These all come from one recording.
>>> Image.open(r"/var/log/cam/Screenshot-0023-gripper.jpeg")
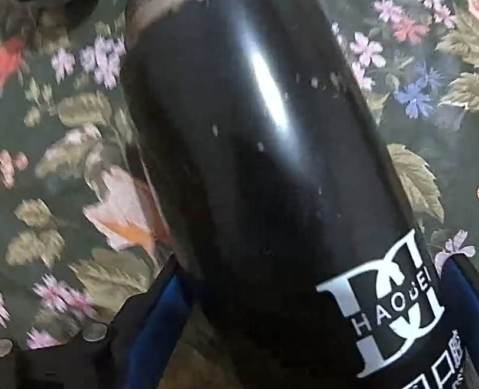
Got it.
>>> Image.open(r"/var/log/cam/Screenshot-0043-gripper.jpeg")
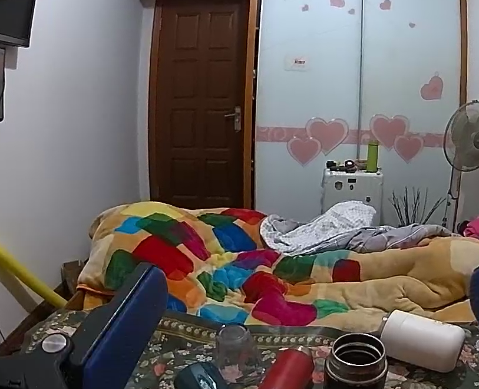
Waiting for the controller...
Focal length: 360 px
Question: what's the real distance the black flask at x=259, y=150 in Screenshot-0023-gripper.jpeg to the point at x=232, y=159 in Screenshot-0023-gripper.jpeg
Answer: Measured point to point, the black flask at x=259, y=150 in Screenshot-0023-gripper.jpeg and the point at x=232, y=159 in Screenshot-0023-gripper.jpeg are 6mm apart.

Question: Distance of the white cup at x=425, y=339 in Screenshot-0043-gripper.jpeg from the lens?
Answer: Judging by eye, the white cup at x=425, y=339 in Screenshot-0043-gripper.jpeg is 481mm from the camera.

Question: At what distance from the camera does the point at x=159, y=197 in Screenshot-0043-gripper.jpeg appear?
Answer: The camera sees the point at x=159, y=197 in Screenshot-0043-gripper.jpeg at a depth of 3187mm.

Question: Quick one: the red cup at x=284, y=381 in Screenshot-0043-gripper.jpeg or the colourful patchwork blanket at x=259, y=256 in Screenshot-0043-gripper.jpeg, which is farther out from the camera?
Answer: Of the two, the colourful patchwork blanket at x=259, y=256 in Screenshot-0043-gripper.jpeg and the red cup at x=284, y=381 in Screenshot-0043-gripper.jpeg, the farther is the colourful patchwork blanket.

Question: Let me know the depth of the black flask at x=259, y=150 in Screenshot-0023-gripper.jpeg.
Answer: The estimated depth of the black flask at x=259, y=150 in Screenshot-0023-gripper.jpeg from the camera is 70mm.

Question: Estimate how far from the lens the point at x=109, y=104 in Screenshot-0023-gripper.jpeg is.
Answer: The camera's distance to the point at x=109, y=104 in Screenshot-0023-gripper.jpeg comes out to 131mm.

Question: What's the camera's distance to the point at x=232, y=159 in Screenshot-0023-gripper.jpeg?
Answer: The range from the camera to the point at x=232, y=159 in Screenshot-0023-gripper.jpeg is 71mm.

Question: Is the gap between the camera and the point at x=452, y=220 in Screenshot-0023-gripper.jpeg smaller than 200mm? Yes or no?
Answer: yes

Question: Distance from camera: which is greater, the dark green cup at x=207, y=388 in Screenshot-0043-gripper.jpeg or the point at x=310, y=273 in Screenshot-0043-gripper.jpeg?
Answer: Out of the dark green cup at x=207, y=388 in Screenshot-0043-gripper.jpeg and the point at x=310, y=273 in Screenshot-0043-gripper.jpeg, the one further from the camera is the point at x=310, y=273 in Screenshot-0043-gripper.jpeg.

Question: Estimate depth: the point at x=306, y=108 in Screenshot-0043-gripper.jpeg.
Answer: Judging by eye, the point at x=306, y=108 in Screenshot-0043-gripper.jpeg is 2312mm from the camera.

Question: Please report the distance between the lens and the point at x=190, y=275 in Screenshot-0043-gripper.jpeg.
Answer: Judging by eye, the point at x=190, y=275 in Screenshot-0043-gripper.jpeg is 979mm from the camera.

